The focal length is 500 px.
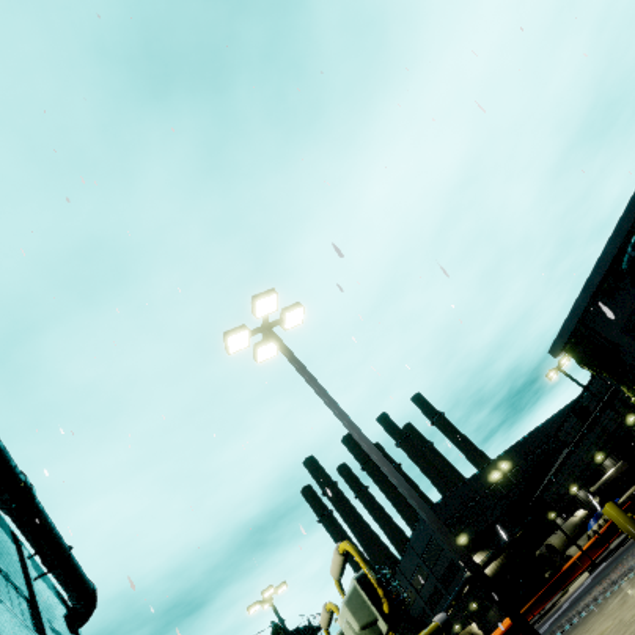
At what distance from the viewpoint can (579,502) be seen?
51.8 meters

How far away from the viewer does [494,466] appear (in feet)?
218

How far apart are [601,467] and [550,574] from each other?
1163 centimetres

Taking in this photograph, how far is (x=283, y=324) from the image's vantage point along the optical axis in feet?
47.1

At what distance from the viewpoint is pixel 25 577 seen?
2038 centimetres

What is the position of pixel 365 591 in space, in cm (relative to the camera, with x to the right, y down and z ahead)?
(20, 112, 206)

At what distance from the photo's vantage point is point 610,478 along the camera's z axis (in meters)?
44.0

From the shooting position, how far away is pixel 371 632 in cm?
203

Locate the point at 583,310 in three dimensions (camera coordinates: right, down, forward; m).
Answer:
(17.23, -0.47, 32.10)

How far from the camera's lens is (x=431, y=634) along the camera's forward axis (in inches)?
82.0

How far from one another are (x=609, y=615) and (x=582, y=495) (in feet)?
158

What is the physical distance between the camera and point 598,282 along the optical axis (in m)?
30.5

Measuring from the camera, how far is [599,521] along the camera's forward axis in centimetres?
4321

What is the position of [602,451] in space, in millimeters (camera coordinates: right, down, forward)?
(26985, 12645, 47104)

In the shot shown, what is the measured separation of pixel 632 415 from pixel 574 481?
1170cm
